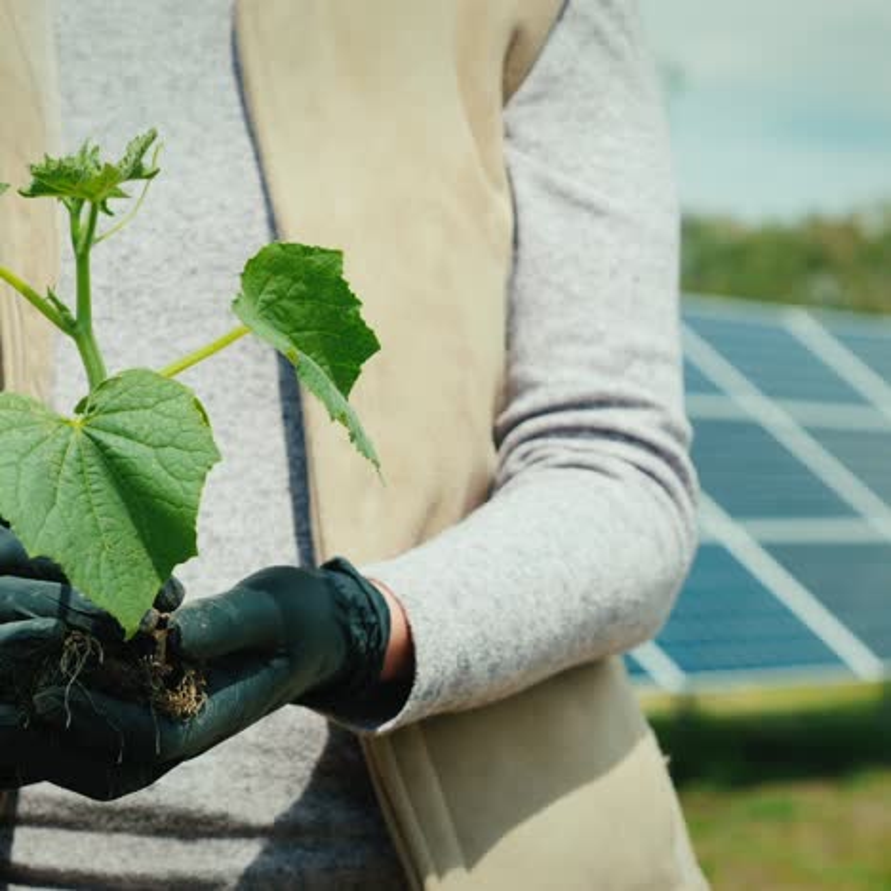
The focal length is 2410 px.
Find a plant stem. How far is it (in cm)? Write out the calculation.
Position in the image: (86, 299)
Endpoints: (90, 204), (92, 389)
Size in pixels = sqrt((92 - 90)^2 + (389 - 204)^2) = 185 px
True size: about 9.5 cm
Depth = focal length * true size / size in pixels = 2410 * 9.5 / 185 = 123.8 cm
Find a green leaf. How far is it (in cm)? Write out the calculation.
Position in the image: (311, 324)
Endpoints: (269, 246), (379, 465)
Size in pixels = sqrt((379 - 269)^2 + (465 - 246)^2) = 245 px
True size: about 12.7 cm
Depth = focal length * true size / size in pixels = 2410 * 12.7 / 245 = 124.9 cm
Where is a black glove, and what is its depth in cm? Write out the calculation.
Position in the image: (240, 665)
Endpoints: (69, 749), (385, 600)
Size in pixels = sqrt((385 - 69)^2 + (749 - 600)^2) = 349 px
True size: about 20.7 cm
Depth = focal length * true size / size in pixels = 2410 * 20.7 / 349 = 142.9 cm
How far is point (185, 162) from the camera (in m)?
1.747
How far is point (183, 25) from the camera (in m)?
1.800
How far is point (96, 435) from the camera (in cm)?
119.3
